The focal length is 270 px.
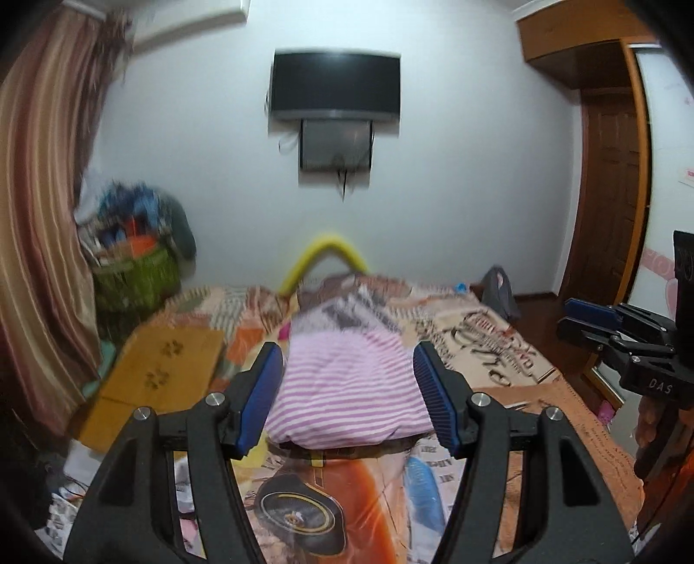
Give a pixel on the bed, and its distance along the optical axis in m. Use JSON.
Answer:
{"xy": [512, 356], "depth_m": 0.584}

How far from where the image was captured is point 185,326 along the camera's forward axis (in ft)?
2.709

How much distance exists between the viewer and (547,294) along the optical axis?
213.7 centimetres

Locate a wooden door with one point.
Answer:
(612, 195)

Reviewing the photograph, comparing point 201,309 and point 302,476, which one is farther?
point 201,309

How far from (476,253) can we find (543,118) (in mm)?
1360

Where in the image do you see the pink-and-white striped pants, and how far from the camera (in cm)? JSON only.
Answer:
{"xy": [347, 391], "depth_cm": 47.3}

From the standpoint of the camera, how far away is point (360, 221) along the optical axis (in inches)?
64.00

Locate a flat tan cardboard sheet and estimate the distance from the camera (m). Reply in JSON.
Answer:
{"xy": [161, 378], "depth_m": 0.562}

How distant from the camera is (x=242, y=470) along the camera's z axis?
1.118 ft

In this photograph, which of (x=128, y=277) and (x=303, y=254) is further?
(x=303, y=254)

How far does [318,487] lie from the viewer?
1.043 ft

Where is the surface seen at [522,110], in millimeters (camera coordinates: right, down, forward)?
(1348, -1305, 1396)

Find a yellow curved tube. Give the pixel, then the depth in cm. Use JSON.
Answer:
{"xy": [329, 244], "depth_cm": 163.2}

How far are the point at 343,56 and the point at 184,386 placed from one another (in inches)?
66.82

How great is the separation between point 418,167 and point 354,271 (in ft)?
2.587

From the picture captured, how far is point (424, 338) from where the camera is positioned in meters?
0.732

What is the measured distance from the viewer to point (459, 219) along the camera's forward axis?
1.704 metres

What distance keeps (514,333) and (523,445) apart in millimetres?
798

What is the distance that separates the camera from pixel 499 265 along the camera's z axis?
192.0 cm

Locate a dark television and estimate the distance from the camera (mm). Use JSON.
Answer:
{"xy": [334, 87], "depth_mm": 1201}

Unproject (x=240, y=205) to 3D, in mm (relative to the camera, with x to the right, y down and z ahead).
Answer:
(-639, -449, 1462)
